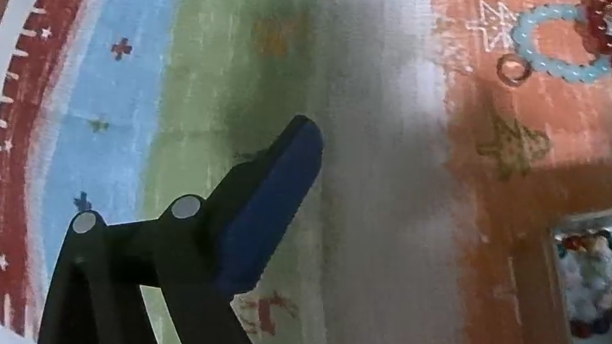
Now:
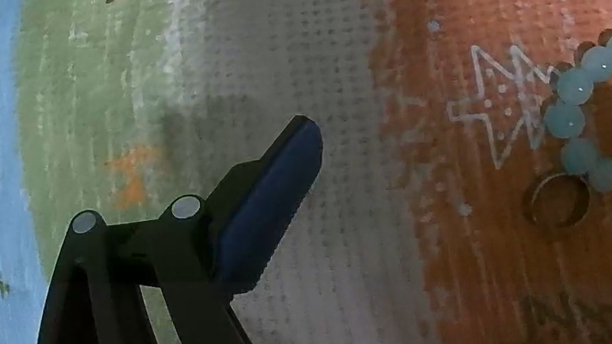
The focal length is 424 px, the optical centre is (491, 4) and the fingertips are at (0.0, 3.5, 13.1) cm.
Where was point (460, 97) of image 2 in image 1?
[472, 19]
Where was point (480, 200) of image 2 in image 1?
[477, 66]
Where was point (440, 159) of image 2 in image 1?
[460, 45]
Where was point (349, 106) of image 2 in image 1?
[418, 20]
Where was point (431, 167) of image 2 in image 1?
[455, 48]
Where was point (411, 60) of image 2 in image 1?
[451, 2]
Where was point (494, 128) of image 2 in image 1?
[487, 34]
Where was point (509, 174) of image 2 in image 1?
[492, 55]
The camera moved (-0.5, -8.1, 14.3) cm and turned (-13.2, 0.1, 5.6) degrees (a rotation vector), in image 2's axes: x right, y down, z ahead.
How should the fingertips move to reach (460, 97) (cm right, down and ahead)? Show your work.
Match in image 1: (472, 19)
Lens distortion: small
Corrected for the turn = (472, 19) rotated by (13.2, -0.1, -5.6) degrees = (468, -78)
Parallax in y = -78 - 97 = -175 px
Pixels from centre = -78 - 4 = -82 px
Depth = (focal length * move down - pixels from centre * move ahead) / parallax = (424 * (-8.1) - (-82) * 14.3) / (-175) = (-3434.4 - (-1172.6)) / (-175) = -2261.8 / (-175) = 12.9 cm
Right of the camera = (x - centre x) * depth / focal length = (460 - 491) * 12.9 / 424 = -0.9 cm
Down from the camera = (y - centre y) * depth / focal length = (97 - 4) * 12.9 / 424 = 2.8 cm
From the fingertips = (right, down, depth) - fingertips = (-0.9, 2.8, 12.9) - (0.0, 3.5, 13.1) = (-0.9, -0.7, -0.2) cm
Between the fingers? yes
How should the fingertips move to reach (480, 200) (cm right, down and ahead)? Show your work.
Match in image 1: (477, 66)
Lens distortion: large, but it mostly cancels out here
Corrected for the turn = (477, 66) rotated by (13.2, -0.1, -5.6) degrees = (478, -31)
Parallax in y = -31 - 200 = -231 px
Pixels from centre = -31 - 4 = -35 px
Depth = (focal length * move down - pixels from centre * move ahead) / parallax = (424 * (-8.1) - (-35) * 14.3) / (-231) = (-3434.4 - (-500.5)) / (-231) = -2933.9 / (-231) = 12.7 cm
Right of the camera: about -0.4 cm
Down from the camera: about 6.4 cm
From the fingertips = (right, down, depth) - fingertips = (-0.4, 6.4, 12.7) - (0.0, 3.5, 13.1) = (-0.4, 2.9, -0.4) cm
Between the fingers? no
